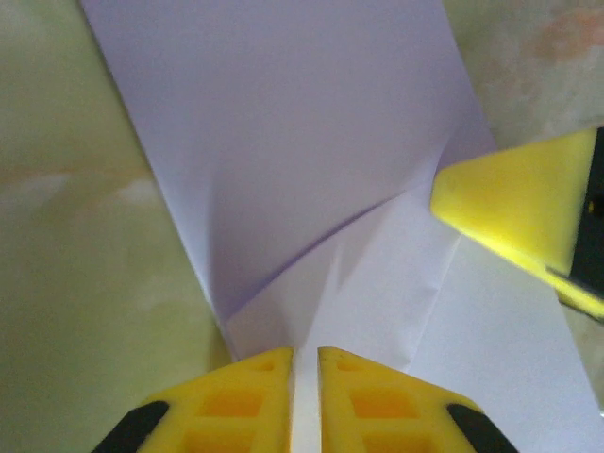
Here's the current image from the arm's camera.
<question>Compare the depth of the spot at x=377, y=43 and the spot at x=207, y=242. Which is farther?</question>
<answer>spot at x=377, y=43</answer>
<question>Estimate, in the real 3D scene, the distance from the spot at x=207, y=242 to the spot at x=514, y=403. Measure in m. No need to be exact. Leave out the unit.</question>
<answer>0.18</answer>
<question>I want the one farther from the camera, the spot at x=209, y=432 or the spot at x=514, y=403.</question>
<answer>spot at x=514, y=403</answer>
